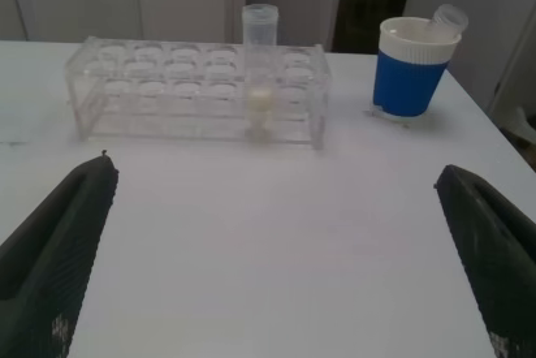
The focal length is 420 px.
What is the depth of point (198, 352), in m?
0.248
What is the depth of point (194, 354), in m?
0.247
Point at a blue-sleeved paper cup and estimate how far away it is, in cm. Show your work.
Location: (414, 56)
Endpoints: (411, 118), (422, 18)
Apparent size = √((422 − 411)² + (118 − 18)²) = 101 px
Actual size ≈ 10.4 cm
Distance = focal length × actual size ÷ apparent size = 420 × 10.4 ÷ 101 = 43.2 cm
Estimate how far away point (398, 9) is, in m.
2.697
